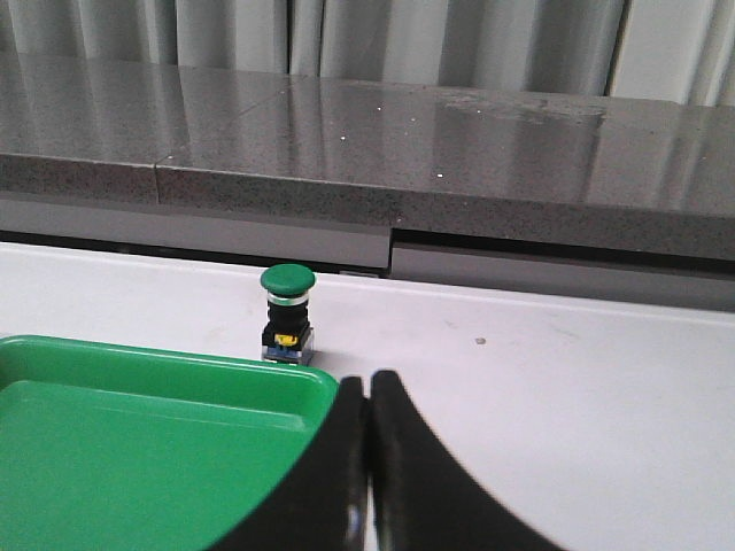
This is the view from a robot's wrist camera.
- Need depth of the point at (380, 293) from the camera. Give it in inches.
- It's about 20.9 in away.
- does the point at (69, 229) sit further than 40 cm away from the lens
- yes
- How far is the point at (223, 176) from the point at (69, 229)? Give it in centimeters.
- That's roughly 18.5 cm.
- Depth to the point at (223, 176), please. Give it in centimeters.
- Close to 52.2 cm.
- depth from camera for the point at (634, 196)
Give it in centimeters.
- Its depth is about 52.0 cm.
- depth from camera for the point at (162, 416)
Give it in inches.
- Maybe 14.5 in.
